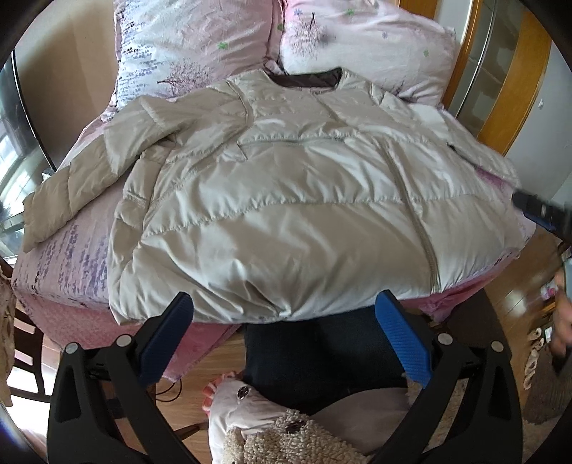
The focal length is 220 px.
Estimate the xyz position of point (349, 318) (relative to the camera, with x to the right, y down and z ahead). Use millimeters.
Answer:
(118, 164, 379)

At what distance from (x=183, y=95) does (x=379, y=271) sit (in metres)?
0.481

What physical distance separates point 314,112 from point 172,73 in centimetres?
36.5

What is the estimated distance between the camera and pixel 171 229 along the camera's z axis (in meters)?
0.181

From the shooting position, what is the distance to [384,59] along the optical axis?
0.392 metres

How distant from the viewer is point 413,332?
0.070 m

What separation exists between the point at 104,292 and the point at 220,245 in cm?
15.3

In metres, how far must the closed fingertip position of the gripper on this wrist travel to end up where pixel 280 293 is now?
0.016

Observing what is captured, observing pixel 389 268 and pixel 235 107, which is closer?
pixel 389 268

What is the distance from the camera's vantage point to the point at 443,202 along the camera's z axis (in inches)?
8.12

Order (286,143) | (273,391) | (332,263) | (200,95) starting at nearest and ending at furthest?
(332,263), (286,143), (273,391), (200,95)

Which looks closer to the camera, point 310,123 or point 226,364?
point 310,123

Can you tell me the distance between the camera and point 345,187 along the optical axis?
20.5 cm

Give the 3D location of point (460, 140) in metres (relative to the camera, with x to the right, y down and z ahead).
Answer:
(0.376, -0.198, 0.329)

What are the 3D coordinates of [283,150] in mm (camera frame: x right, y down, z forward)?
(-3, -89, 227)

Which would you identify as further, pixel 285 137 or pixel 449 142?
pixel 449 142

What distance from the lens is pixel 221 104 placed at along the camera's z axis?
1.097ft

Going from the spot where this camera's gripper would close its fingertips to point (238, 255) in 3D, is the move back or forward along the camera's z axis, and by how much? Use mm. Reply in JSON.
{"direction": "forward", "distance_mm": 26}

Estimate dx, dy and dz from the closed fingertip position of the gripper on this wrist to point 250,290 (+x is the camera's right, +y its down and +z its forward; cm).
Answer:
(-2.4, 0.4, 1.3)

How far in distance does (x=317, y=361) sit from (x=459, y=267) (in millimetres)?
293

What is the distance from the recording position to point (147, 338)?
2.55 inches

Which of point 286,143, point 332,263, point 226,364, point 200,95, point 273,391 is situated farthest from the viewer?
point 226,364

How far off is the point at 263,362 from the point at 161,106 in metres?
0.484

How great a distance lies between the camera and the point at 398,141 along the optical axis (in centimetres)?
26.0

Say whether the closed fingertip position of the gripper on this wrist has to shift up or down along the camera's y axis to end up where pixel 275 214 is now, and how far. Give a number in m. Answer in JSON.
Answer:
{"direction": "up", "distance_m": 0.049}

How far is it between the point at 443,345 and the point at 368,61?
61.0 cm

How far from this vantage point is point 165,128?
0.825ft
